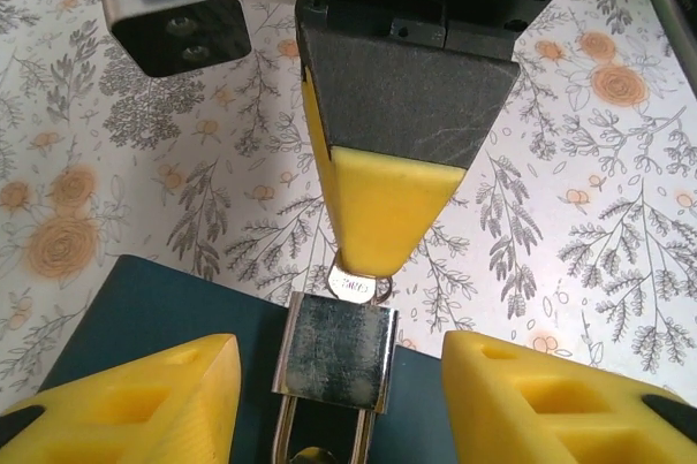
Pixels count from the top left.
Is the dark blue box seen at [133, 314] farther than 5.4 cm from the gripper's fingertips by straight-line distance? (yes/no)
=> Yes.
Someone wants to drag the small brass-toned padlock seen at [336, 355] to the dark blue box seen at [133, 314]. Do they drag it right or left in the picture?
=> Left.
